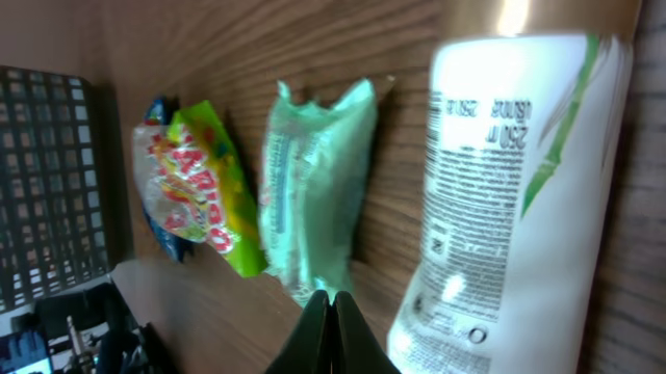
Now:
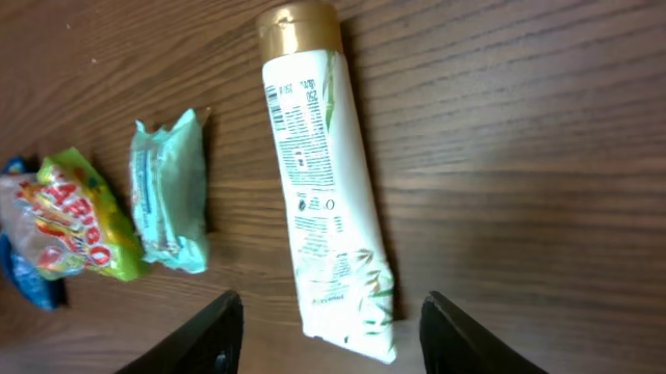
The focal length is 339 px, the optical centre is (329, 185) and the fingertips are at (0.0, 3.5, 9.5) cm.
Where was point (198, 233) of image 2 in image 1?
[341, 272]
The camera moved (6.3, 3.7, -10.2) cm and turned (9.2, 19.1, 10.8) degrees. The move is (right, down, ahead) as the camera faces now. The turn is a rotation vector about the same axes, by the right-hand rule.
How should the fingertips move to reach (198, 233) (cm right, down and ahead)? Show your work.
Match in image 1: (341, 272)
Lens distortion: small
Without the rotation = (341, 272) rotated by (-9.2, -19.1, -10.8) degrees = (246, 345)
Shift in y = 345 - 233 = 112 px
Pixels from centre = 345 - 185 = 160 px
Depth = (focal length × move down - pixels from centre × move ahead) / shift = (339 × 3.7 - 160 × (-10.2)) / 112 = (1254.3 - (-1632)) / 112 = 2886.3 / 112 = 25.8 cm
Right of the camera = (x - centre x) × depth / focal length = (198 - 329) × 25.8 / 339 = -10.0 cm
Down from the camera = (y - centre y) × depth / focal length = (233 - 185) × 25.8 / 339 = 3.7 cm
Offset = (right, down, depth) - fingertips = (-10.0, 3.7, 25.8) - (0.0, 3.5, 9.5) = (-10.0, 0.2, 16.3) cm
Between the fingers? no
